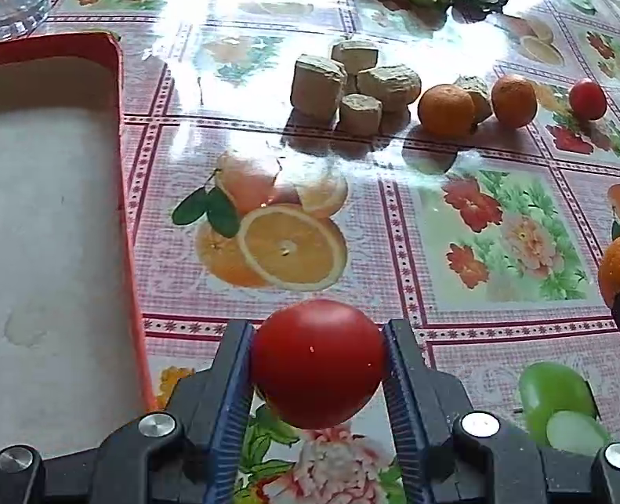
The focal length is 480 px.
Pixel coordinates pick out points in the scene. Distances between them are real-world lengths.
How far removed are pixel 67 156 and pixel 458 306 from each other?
20.1cm

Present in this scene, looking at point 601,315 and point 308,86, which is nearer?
point 601,315

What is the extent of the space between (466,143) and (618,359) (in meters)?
0.157

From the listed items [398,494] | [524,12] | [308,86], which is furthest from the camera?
[524,12]

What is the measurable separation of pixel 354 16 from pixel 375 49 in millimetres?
96

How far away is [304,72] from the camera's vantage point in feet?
0.818

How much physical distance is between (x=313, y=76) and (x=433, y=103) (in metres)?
0.073

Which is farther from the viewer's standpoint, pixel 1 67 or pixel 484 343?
pixel 1 67

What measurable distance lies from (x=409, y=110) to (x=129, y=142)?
17.1 centimetres

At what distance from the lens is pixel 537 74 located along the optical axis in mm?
365

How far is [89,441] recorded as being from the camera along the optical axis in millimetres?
144

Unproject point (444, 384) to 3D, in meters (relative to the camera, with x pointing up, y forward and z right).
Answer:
(-0.028, 0.095, 0.027)

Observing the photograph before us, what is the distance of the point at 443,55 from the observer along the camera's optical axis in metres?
0.349

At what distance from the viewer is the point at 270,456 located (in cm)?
15.5

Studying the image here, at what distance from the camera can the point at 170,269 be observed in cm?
19.4

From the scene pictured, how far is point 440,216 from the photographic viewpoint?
0.239 meters

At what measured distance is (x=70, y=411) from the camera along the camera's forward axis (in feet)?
0.486

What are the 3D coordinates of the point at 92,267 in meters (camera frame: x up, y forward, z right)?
(-0.008, 0.185, -0.089)

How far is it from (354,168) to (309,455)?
0.148 metres

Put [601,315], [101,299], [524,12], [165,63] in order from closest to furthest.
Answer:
[101,299]
[601,315]
[165,63]
[524,12]

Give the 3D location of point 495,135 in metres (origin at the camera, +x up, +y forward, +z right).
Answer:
(0.075, 0.294, 0.122)

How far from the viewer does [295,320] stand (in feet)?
0.360

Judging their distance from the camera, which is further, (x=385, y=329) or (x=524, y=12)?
(x=524, y=12)
